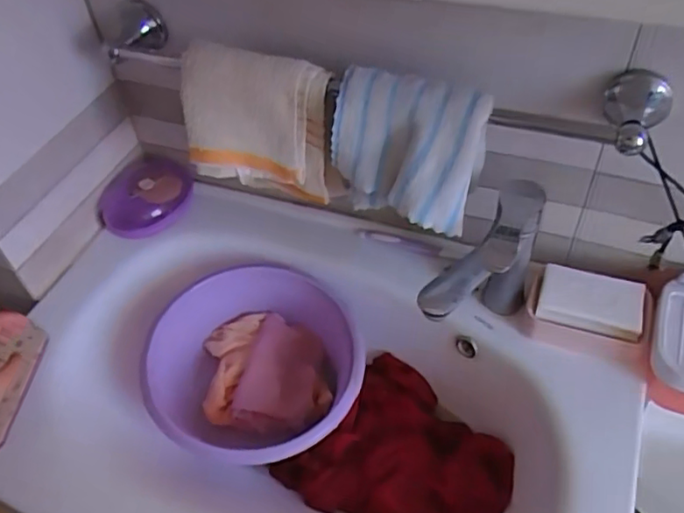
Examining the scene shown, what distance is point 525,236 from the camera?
607 millimetres

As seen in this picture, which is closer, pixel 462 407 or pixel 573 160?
pixel 573 160

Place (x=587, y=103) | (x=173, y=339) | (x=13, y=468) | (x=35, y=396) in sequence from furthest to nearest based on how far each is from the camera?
(x=173, y=339), (x=35, y=396), (x=13, y=468), (x=587, y=103)

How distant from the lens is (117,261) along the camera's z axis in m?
0.82

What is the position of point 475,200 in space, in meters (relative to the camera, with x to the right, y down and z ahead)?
(0.157, -0.067, 0.725)

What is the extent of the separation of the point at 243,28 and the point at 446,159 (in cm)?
33.2

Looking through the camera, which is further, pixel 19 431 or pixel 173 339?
pixel 173 339

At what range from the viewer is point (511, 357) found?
686 millimetres

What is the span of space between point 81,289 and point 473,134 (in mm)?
544

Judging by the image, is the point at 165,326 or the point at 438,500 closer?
the point at 438,500

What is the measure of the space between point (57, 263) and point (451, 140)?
53.4 centimetres

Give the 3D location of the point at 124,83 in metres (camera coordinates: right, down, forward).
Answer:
(-0.285, -0.227, 0.809)

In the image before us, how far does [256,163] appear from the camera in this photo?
66.8 centimetres

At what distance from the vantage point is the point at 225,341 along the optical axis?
2.625 ft

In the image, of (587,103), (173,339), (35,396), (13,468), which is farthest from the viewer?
(173,339)

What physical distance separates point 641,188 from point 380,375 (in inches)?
14.82

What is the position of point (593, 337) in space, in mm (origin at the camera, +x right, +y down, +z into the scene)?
(269, 87, 657)

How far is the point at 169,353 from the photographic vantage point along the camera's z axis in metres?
0.80

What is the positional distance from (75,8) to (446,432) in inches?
25.81

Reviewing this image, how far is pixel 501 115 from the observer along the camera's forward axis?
55.2cm

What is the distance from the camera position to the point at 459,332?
2.353ft

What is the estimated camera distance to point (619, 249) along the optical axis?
0.69 m

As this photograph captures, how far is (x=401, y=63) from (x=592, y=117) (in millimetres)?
214
